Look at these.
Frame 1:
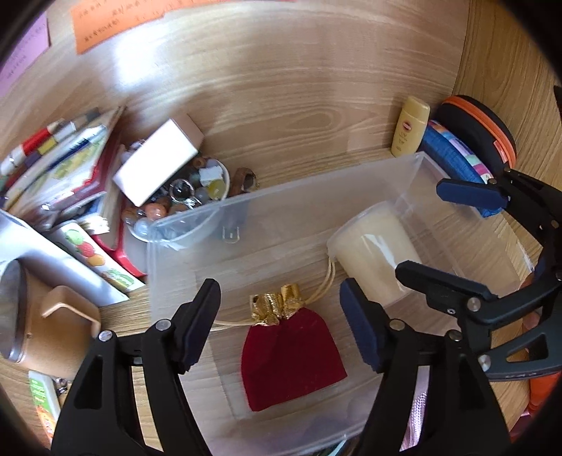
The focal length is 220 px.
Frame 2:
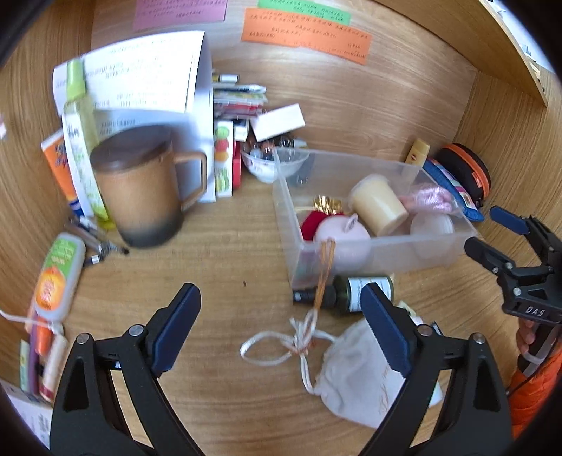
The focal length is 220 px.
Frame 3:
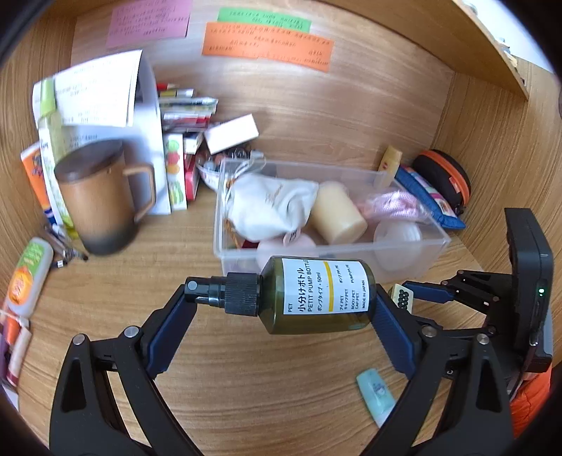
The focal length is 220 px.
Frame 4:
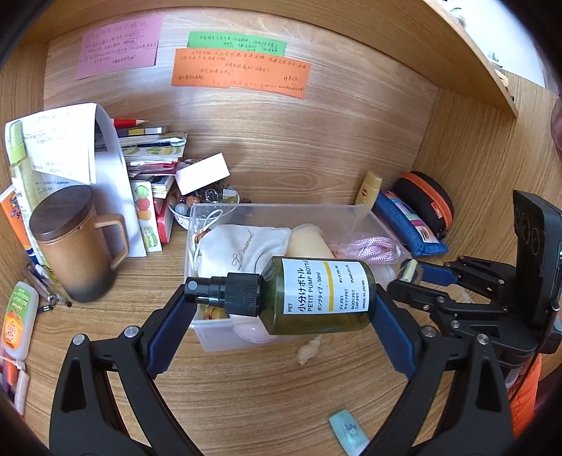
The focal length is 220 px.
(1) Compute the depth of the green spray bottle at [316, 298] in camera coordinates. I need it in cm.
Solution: 9.1
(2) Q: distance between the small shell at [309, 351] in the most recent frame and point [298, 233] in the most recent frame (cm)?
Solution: 13.4
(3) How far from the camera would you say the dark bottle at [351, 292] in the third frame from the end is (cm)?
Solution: 17.1
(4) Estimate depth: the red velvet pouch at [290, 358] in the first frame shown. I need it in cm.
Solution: 13.2
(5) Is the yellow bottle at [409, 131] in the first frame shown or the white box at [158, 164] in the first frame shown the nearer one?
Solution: white box
